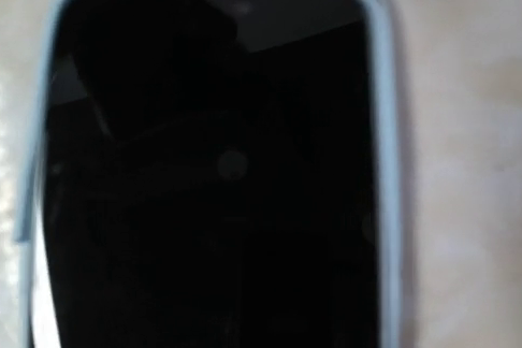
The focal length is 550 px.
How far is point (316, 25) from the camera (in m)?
0.12
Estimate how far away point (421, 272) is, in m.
0.12
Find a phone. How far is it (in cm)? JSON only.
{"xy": [209, 225], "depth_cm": 10.9}
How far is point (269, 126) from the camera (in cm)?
11.3
